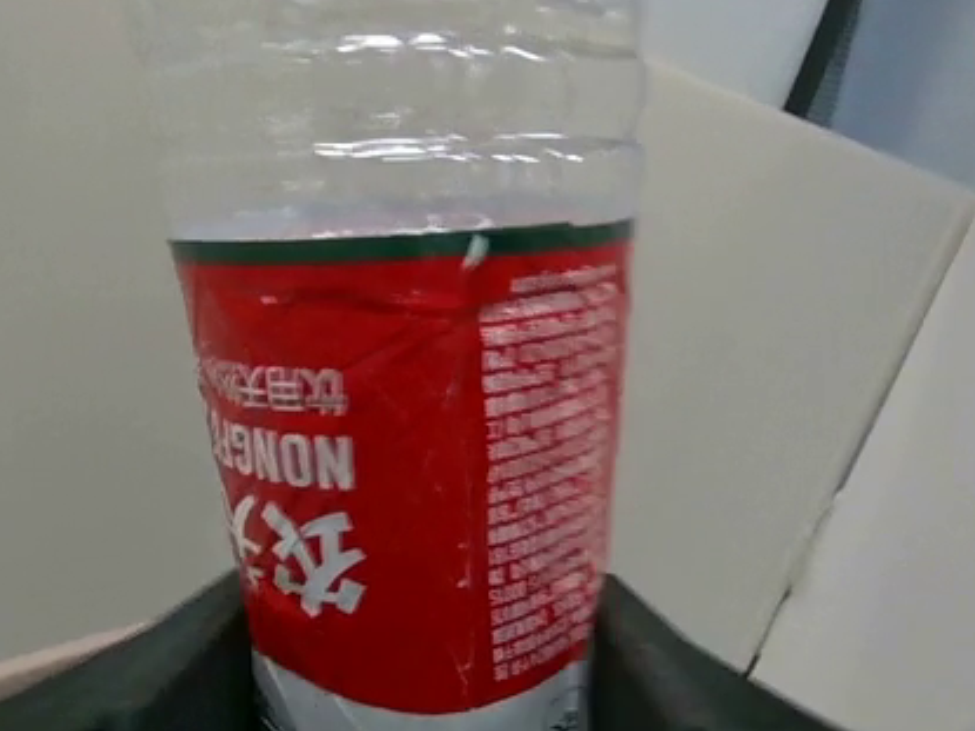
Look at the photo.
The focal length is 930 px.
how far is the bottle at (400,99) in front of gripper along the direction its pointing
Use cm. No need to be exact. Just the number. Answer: 1
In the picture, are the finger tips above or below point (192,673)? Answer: above
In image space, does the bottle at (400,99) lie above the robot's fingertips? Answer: yes
